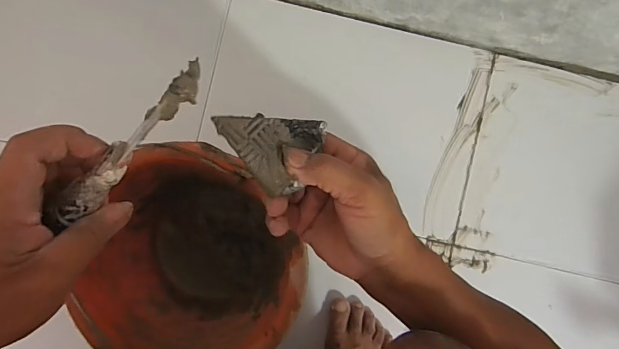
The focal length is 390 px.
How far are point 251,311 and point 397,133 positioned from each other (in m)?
0.329

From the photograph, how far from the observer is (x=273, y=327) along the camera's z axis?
413mm

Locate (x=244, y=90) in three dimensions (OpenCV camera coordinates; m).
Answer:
(-0.098, -0.125, 0.591)

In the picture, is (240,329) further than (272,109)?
No

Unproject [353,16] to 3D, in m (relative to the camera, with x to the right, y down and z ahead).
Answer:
(0.065, -0.235, 0.585)

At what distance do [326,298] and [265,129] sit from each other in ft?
1.226

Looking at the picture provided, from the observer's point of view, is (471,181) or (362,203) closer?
(362,203)

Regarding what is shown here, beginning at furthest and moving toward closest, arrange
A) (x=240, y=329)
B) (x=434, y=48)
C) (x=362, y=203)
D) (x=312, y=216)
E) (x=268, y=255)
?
(x=434, y=48)
(x=268, y=255)
(x=240, y=329)
(x=312, y=216)
(x=362, y=203)

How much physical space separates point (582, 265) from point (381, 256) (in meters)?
0.487

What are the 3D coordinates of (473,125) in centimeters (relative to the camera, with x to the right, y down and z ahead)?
(24.5, -7.3, 58.9)

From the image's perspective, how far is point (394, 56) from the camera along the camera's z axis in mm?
615

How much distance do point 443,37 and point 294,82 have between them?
23.1 cm

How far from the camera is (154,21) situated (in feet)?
1.923

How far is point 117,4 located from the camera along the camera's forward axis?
1.926ft

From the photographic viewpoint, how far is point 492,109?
0.589 m

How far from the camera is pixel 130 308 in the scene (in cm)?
46.2

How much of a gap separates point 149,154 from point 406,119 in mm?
375

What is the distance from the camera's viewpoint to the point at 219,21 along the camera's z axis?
1.901ft

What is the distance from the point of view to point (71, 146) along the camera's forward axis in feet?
0.747

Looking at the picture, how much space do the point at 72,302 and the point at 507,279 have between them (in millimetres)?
567

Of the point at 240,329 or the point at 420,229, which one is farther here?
the point at 420,229

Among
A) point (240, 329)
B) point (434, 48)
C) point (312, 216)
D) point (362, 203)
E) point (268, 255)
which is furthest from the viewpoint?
point (434, 48)

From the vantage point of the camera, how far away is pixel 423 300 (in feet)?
1.028
